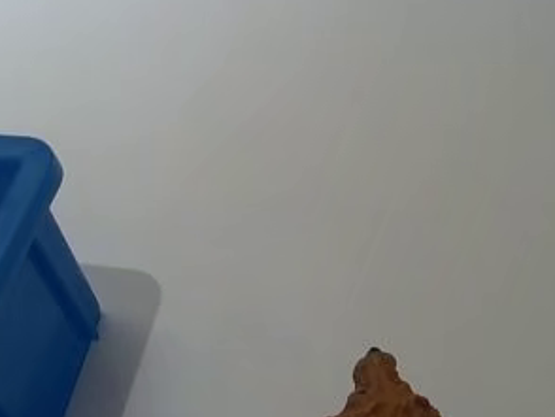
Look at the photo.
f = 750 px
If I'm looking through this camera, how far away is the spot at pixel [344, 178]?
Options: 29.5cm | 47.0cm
29.5cm
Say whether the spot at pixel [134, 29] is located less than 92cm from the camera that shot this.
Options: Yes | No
Yes
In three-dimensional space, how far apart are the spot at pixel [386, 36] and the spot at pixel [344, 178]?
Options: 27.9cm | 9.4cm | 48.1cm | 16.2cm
9.4cm
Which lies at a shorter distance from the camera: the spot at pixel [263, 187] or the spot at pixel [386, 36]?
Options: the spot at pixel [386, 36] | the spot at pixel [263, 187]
the spot at pixel [263, 187]
